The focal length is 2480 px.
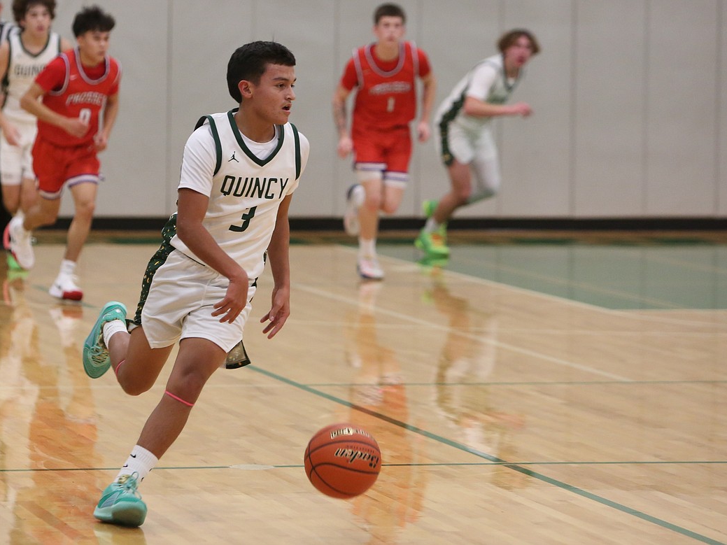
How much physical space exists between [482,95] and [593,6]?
7.50 meters

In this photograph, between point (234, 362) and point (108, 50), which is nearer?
point (234, 362)

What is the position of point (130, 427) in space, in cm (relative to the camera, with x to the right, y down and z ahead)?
(-103, 69, 1095)

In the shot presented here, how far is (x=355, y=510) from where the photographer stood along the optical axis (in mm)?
8719

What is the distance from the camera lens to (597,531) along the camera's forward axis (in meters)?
8.23

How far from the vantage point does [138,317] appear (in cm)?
881

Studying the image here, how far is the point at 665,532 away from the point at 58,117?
9.72 m

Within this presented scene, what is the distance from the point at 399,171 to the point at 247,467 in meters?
11.9

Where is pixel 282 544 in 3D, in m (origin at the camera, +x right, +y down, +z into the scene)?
(-0.26, 0.87, 7.89)

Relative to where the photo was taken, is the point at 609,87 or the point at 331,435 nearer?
the point at 331,435

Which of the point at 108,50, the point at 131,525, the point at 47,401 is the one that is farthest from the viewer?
the point at 108,50

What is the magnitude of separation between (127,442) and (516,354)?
5159 millimetres

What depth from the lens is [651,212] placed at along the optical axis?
103ft

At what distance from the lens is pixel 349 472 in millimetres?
8258

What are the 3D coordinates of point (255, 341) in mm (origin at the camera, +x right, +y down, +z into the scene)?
(-681, 438, 15641)

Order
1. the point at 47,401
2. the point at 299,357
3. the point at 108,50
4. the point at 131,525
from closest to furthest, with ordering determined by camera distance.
the point at 131,525, the point at 47,401, the point at 299,357, the point at 108,50

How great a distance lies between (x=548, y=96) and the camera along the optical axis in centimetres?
3041

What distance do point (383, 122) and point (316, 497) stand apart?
1258 cm

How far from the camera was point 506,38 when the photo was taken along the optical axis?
74.2 feet

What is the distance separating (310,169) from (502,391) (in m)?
16.4

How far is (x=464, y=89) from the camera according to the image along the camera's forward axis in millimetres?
23766

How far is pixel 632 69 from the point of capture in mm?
30829

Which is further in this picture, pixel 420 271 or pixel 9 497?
pixel 420 271
